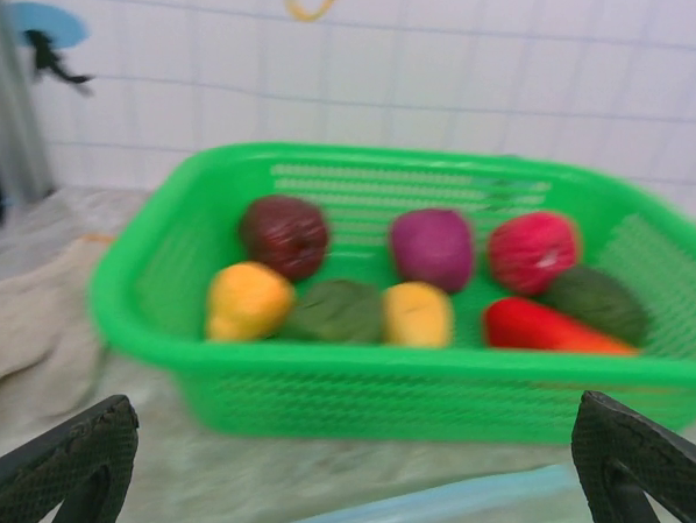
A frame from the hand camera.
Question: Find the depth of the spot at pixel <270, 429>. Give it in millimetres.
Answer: 254

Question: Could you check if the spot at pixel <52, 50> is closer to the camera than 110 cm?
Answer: Yes.

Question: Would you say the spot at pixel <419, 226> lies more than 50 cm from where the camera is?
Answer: No.

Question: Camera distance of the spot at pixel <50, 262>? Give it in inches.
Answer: 14.5

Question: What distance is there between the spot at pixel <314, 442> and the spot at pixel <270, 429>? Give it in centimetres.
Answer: 2.8

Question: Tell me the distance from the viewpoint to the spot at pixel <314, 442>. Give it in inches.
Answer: 10.4

